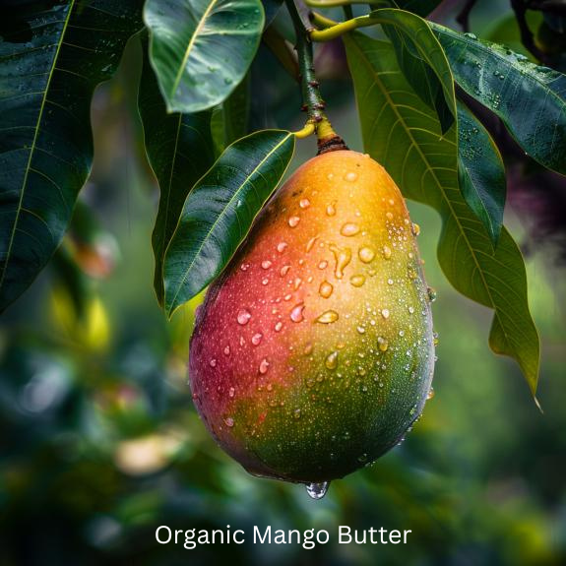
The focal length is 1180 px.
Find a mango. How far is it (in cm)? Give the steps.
Pixel: (316, 328)
Edge pixels: (281, 478), (360, 154)
Span in the image = sqrt((360 - 281)^2 + (478 - 154)^2) = 333 px
Physical span: about 11.7 cm
Depth = focal length * physical span / span in the image = 1180 * 11.7 / 333 = 41.5 cm
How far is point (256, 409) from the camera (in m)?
0.408
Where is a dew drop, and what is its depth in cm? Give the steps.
Pixel: (341, 259)
Edge pixels: (339, 247), (341, 278)
Span in the image = sqrt((341 - 339)^2 + (278 - 247)^2) = 31 px
Physical span: about 1.1 cm
Depth = focal length * physical span / span in the image = 1180 * 1.1 / 31 = 41.9 cm
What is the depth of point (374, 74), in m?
0.478
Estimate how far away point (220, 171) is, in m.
0.412
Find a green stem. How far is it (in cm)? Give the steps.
Pixel: (340, 28)
Edge pixels: (310, 35), (375, 19)
Span in the image = sqrt((375 - 310)^2 + (35 - 19)^2) = 67 px
Physical span: about 2.5 cm
Depth = focal length * physical span / span in the image = 1180 * 2.5 / 67 = 44.0 cm
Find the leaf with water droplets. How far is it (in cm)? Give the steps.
Pixel: (440, 189)
Edge pixels: (351, 35), (534, 390)
Span in the image = sqrt((534 - 351)^2 + (390 - 35)^2) = 399 px
Physical span: about 15.9 cm
Depth = focal length * physical span / span in the image = 1180 * 15.9 / 399 = 47.0 cm
